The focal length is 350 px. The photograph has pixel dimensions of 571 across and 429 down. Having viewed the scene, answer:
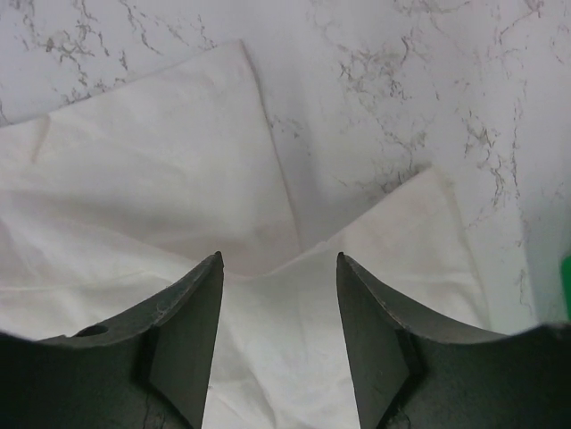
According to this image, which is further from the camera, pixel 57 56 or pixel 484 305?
pixel 484 305

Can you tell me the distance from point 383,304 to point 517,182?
158 millimetres

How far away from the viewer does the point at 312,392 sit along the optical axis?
22.0 centimetres

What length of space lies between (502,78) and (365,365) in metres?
0.179

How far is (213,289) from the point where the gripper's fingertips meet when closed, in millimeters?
33

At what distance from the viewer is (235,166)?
0.639 feet

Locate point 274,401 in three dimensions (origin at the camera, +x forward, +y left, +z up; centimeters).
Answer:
(22.2, 0.6, -11.9)

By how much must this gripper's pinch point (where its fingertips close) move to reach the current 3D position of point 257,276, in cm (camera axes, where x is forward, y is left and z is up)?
(5.3, 1.3, -1.5)

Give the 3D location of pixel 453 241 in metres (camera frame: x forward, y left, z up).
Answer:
(0.202, -0.099, -0.015)

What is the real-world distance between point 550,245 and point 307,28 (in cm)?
18.8

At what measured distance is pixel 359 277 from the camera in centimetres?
11.3

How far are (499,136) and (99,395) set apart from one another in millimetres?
219

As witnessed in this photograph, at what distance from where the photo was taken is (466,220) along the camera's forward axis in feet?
0.658

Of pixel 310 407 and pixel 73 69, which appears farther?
pixel 310 407

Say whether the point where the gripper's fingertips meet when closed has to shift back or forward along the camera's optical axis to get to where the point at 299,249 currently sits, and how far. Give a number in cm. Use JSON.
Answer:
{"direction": "forward", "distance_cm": 5.2}

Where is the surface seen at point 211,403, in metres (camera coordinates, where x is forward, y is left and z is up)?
(0.211, 0.044, -0.115)

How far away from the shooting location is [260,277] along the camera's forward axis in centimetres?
20.3

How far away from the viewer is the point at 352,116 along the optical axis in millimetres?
193

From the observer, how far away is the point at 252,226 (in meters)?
0.199

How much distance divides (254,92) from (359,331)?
13.8cm

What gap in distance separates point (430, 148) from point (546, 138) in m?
0.067

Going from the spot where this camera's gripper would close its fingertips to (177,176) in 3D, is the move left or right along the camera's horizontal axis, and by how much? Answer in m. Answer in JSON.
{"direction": "left", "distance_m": 0.057}

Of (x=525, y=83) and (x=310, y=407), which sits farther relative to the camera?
(x=310, y=407)

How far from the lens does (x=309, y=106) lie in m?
0.192

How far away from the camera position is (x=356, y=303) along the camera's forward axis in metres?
0.110
